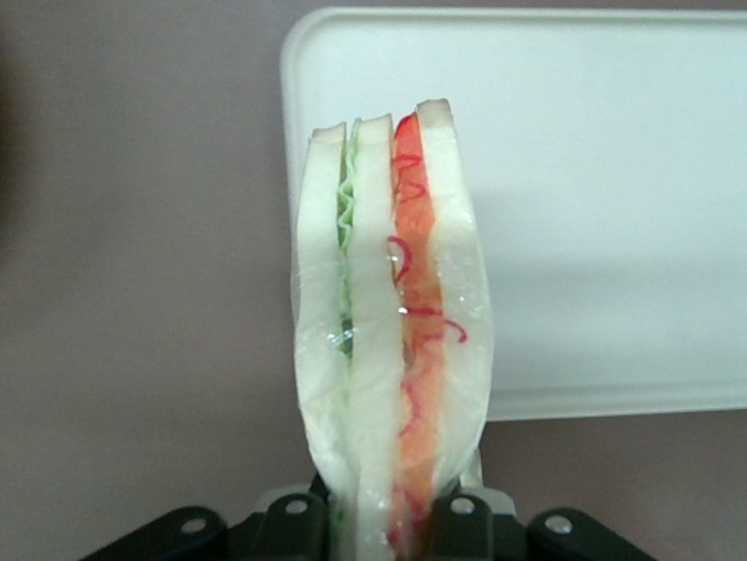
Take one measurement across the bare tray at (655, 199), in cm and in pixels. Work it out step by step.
Real size: about 27.1 cm
Opposite edges: (580, 415), (584, 10)
Apparent size = sqrt((584 - 580)^2 + (415 - 10)^2) = 405 px
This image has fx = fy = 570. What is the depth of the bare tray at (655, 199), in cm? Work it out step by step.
Distance from the camera = focal length * real size / apparent size = 570 * 27.1 / 405 = 38.1 cm
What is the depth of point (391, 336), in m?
0.138
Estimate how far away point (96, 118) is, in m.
0.342
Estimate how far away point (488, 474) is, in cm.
41.8
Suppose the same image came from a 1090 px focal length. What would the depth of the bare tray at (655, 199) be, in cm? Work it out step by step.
Distance from the camera = focal length * real size / apparent size = 1090 * 27.1 / 405 = 72.9 cm
